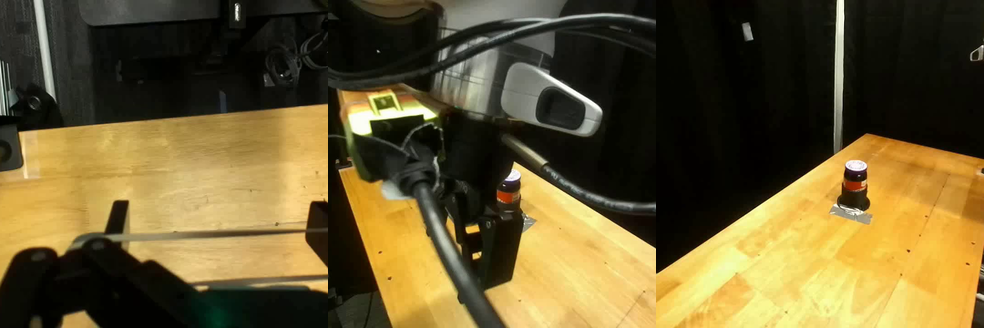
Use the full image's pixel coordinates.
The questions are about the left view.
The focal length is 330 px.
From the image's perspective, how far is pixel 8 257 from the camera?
42.6 centimetres

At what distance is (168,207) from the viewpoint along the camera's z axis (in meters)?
0.423

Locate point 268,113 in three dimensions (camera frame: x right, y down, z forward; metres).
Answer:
(0.128, -0.062, 0.416)

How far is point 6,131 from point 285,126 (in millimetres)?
339

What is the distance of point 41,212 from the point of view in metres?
0.420

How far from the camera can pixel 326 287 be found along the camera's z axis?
45.2 centimetres

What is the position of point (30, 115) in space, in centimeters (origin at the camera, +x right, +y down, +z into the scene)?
(-48.6, -17.5, 120.5)

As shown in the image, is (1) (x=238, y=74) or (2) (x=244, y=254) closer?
(2) (x=244, y=254)

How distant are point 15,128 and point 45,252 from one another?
329 millimetres

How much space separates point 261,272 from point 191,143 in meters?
0.190

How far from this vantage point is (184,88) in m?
1.275

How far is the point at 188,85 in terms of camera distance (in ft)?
4.178

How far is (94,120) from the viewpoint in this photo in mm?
1293

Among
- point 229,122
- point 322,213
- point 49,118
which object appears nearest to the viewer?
point 322,213

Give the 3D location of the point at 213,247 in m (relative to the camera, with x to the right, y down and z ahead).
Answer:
(0.063, 0.107, 0.429)

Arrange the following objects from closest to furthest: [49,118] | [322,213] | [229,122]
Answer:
[322,213], [229,122], [49,118]

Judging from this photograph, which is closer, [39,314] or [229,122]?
[39,314]

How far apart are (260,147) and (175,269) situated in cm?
19.0

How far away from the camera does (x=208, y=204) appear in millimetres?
423

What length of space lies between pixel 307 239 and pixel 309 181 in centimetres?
28.4

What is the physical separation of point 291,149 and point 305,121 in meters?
0.039

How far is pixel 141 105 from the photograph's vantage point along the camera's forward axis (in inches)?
50.59

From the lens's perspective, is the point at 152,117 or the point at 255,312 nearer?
the point at 255,312
